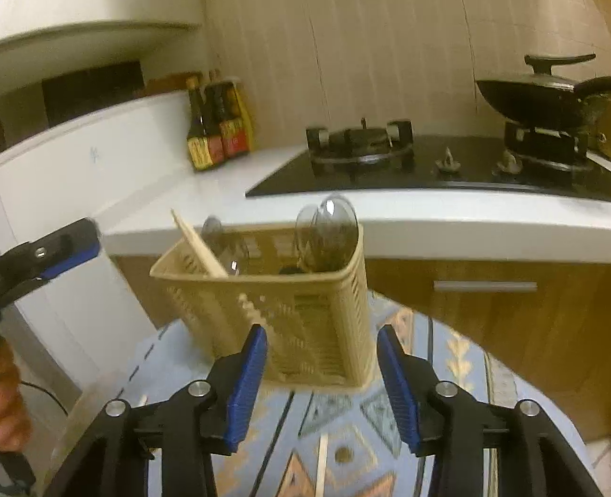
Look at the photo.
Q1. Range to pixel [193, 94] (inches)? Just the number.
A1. 25.9

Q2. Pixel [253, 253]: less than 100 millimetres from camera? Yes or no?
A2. no

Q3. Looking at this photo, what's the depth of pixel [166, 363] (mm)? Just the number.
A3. 328

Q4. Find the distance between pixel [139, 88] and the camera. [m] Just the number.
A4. 0.873

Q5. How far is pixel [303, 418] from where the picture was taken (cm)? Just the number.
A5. 23.2

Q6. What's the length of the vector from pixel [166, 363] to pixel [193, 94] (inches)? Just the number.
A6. 25.8

